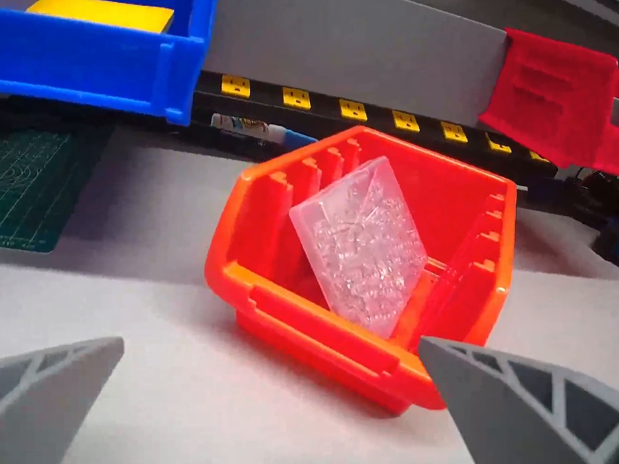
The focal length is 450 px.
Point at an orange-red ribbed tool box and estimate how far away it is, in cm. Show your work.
Pixel: (314, 333)
Opposite edges: (231, 194), (496, 316)
Span in pixels = √((496 − 231)² + (316 − 194)²) = 292 px
Physical span ≈ 10.4 cm
Distance from the camera = focal length × physical span ÷ span in pixels = 450 × 10.4 ÷ 292 = 16.0 cm
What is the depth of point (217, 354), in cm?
18.8
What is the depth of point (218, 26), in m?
0.311
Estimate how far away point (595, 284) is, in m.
0.337
